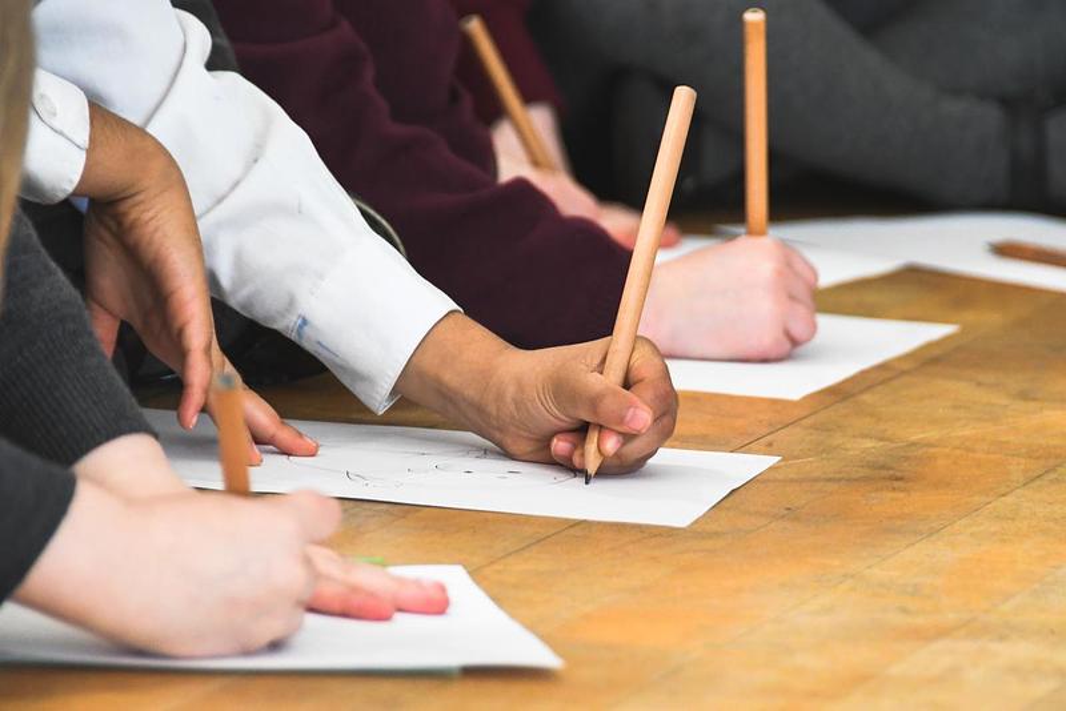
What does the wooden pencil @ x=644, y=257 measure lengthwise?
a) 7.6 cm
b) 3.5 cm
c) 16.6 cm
c
